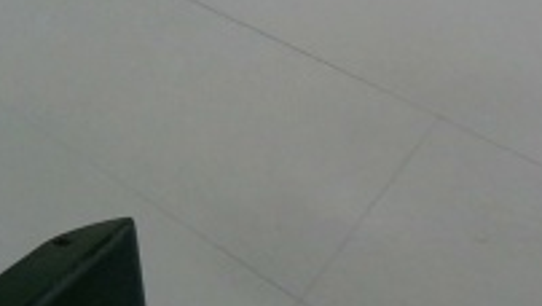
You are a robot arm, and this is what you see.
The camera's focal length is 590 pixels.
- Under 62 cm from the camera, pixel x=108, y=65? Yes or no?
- Yes
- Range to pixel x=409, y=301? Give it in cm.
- 19.0 cm, roughly.
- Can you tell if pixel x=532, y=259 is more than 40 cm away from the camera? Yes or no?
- No
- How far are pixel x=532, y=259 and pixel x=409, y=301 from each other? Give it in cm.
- My estimate is 4.6 cm.
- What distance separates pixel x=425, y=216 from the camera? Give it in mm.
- Looks like 206 mm.
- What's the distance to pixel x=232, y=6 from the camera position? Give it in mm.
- Looks like 291 mm.
